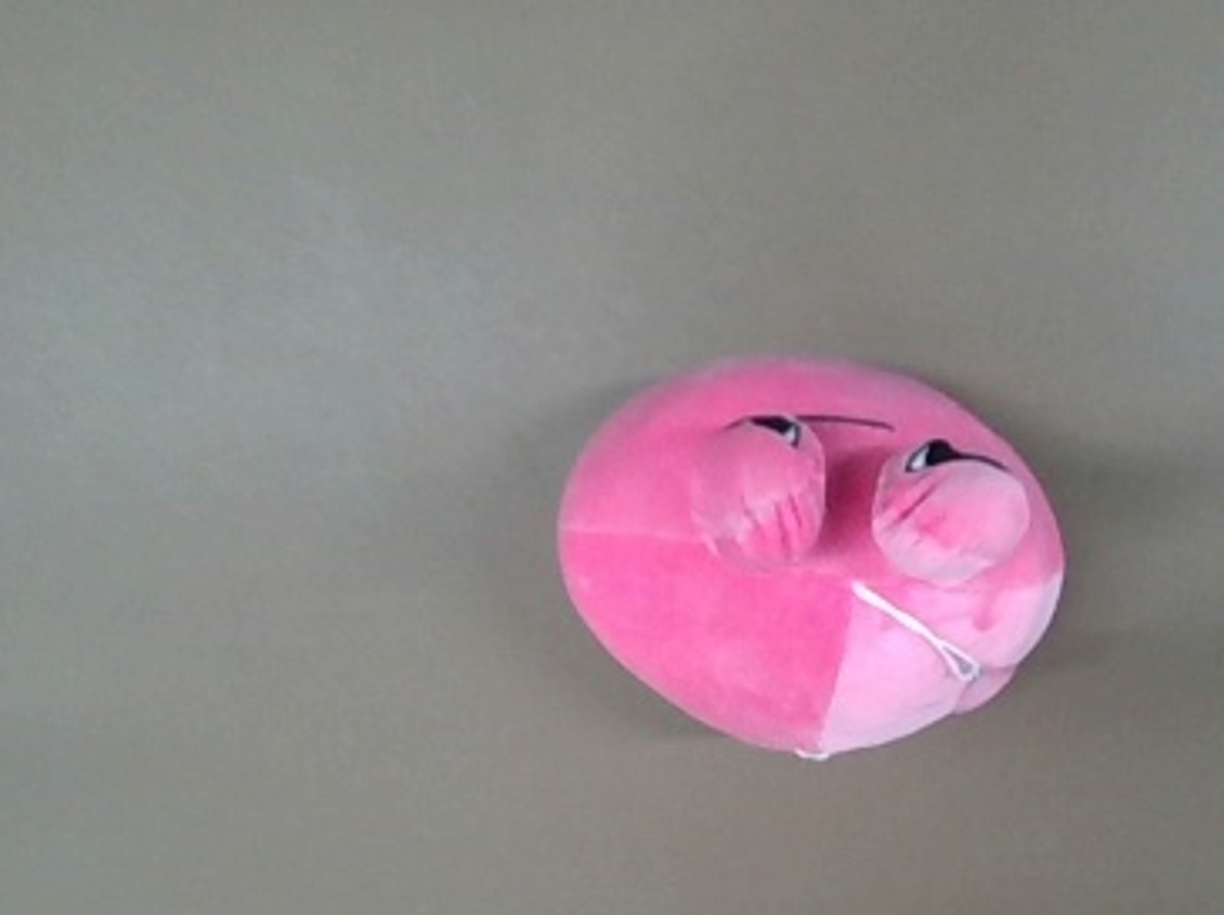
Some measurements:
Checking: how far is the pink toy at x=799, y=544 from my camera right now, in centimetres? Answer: 38.5 centimetres
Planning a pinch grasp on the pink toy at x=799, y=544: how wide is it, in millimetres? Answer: 171 millimetres
